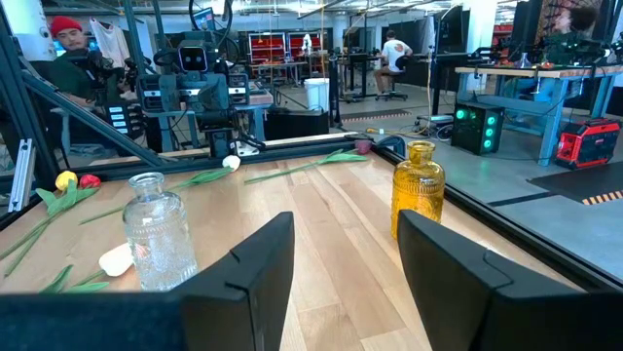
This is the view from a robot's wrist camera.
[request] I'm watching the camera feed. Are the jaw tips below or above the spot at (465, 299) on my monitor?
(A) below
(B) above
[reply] B
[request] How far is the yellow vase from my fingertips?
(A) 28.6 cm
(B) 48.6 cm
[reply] A
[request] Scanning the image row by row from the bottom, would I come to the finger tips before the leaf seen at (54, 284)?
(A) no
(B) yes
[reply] A
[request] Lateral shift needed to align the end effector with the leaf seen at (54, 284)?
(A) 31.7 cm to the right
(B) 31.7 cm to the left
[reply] B
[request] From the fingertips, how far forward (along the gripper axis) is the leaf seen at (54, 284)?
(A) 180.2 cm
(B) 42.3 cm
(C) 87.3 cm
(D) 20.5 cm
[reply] D
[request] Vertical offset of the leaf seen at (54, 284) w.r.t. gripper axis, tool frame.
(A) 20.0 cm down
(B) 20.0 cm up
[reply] A
